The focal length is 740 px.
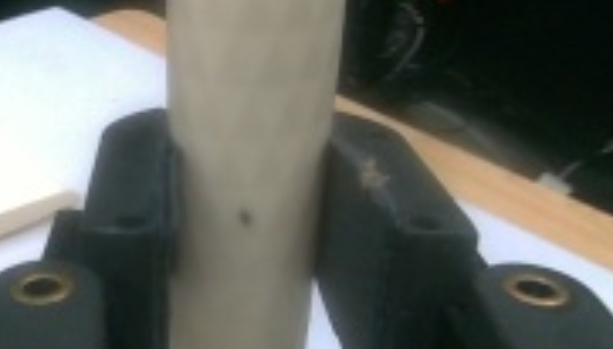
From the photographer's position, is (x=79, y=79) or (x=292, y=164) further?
(x=79, y=79)

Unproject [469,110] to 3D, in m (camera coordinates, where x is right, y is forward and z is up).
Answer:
(0.425, 2.066, 0.174)

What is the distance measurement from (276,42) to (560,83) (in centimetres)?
191.4

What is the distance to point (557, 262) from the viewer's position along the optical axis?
17.75 inches

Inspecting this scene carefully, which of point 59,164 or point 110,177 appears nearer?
point 110,177

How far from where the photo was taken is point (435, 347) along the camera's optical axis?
0.083 meters

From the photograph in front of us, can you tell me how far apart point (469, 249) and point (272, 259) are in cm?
2.6

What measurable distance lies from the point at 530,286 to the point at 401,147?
26 mm

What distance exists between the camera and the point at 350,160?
9.2 cm

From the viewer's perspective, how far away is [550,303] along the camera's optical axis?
0.075m

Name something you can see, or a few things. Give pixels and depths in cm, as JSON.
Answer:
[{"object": "textured handle", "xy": [248, 52], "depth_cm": 8.4}]

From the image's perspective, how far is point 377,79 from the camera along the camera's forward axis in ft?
6.816

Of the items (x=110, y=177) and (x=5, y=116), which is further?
(x=5, y=116)

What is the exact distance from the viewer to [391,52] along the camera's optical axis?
2.056 meters

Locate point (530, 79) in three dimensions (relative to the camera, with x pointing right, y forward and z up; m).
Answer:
(0.547, 1.946, 0.239)

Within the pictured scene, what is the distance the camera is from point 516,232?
47.1 centimetres

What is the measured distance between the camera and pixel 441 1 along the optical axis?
2076 mm

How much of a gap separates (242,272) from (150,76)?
492 millimetres
